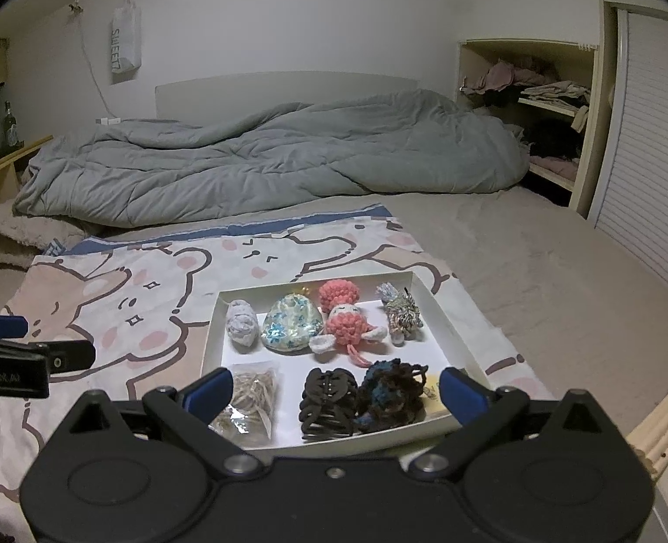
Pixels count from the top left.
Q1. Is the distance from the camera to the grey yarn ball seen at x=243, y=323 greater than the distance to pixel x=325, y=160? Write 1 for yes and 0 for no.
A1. 0

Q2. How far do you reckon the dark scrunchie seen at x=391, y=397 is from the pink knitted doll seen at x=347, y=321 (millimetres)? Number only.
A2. 141

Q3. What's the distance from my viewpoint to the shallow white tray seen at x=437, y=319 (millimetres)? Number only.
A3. 446

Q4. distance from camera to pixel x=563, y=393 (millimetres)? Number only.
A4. 355

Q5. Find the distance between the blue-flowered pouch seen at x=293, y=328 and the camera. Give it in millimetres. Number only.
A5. 436

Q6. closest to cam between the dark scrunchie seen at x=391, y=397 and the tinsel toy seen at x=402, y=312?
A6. dark scrunchie

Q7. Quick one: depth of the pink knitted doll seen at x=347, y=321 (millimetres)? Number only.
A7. 416

